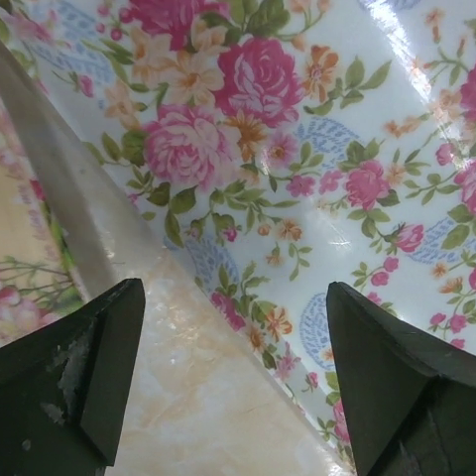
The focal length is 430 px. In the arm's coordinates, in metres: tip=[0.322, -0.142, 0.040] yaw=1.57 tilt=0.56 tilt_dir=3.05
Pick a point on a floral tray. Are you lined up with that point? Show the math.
Floral tray: at (375, 144)
Where the gripper would land: (229, 272)
Gap right in the picture ≈ 0.054 m
Gap up in the picture ≈ 0.049 m
Picture right, in the arm's axes = (cos(yaw), sin(yaw)) = (cos(1.57), sin(1.57)) = (0.001, 1.000)
Picture up, in the arm's axes = (-sin(yaw), cos(yaw)) = (-1.000, 0.001)
Move = gap right · picture right + gap up · picture up = 0.054 · (0.001, 1.000) + 0.049 · (-1.000, 0.001) = (-0.049, 0.054) m
New position = tip + move = (0.322, -0.142) + (-0.049, 0.054) = (0.273, -0.088) m
Length of the move = √((-0.049)² + 0.054²) = 0.073 m
Lined up (within 0.02 m)? 0.073 ≥ 0.02, so no
